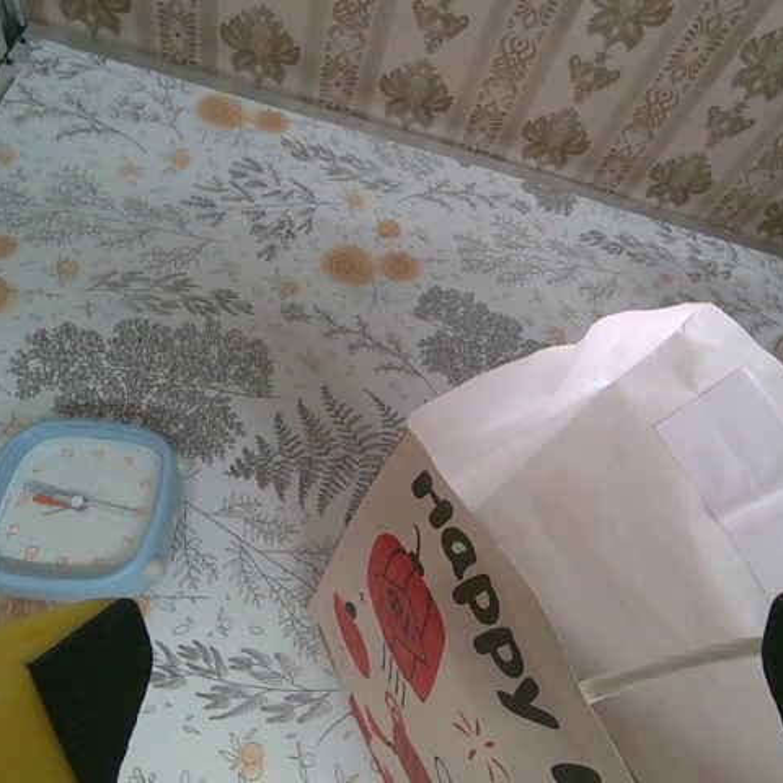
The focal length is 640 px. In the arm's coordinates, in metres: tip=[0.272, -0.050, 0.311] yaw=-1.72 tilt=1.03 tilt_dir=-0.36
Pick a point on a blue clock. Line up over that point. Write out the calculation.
Blue clock: pixel (70, 508)
Going straight down, the gripper lands at: (276, 732)
Error right in the image ≈ -0.119 m
Error up in the image ≈ 0.100 m
Image right, in the arm's axes = (cos(yaw), sin(yaw)) = (cos(-1.72), sin(-1.72)) = (-0.149, -0.989)
Image up, in the arm's axes = (-sin(yaw), cos(yaw)) = (0.989, -0.149)
Move = error right * image right + error up * image up = -0.119 * (-0.149, -0.989) + 0.100 * (0.989, -0.149) = (0.117, 0.103) m
New position = tip + move = (0.272, -0.050) + (0.117, 0.103) = (0.389, 0.053) m
Length of the move = sqrt(0.117^2 + 0.103^2) = 0.156 m
Lined up before moving (within 0.02 m)? 0.156 >= 0.02, so no
